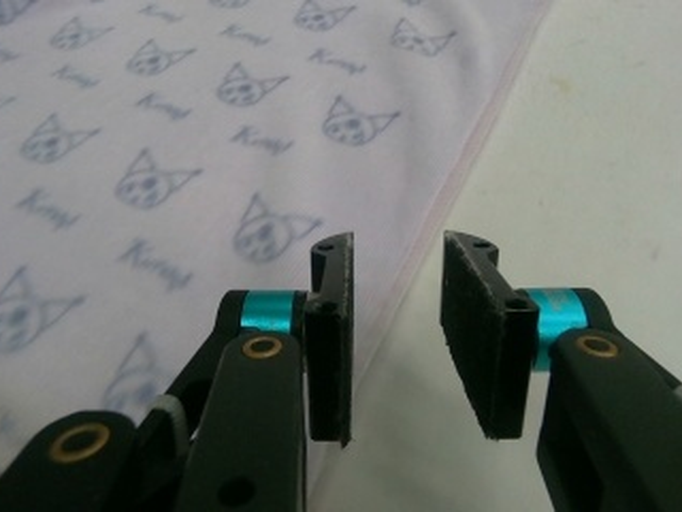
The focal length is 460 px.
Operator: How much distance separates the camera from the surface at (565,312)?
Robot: 7.7 centimetres.
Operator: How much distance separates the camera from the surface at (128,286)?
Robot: 14.9 centimetres.
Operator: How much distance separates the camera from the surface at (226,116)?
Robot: 19.2 centimetres.
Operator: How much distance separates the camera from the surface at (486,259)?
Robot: 8.9 centimetres.
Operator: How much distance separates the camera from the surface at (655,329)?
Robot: 12.8 centimetres.
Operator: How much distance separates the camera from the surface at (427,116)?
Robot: 18.2 centimetres.
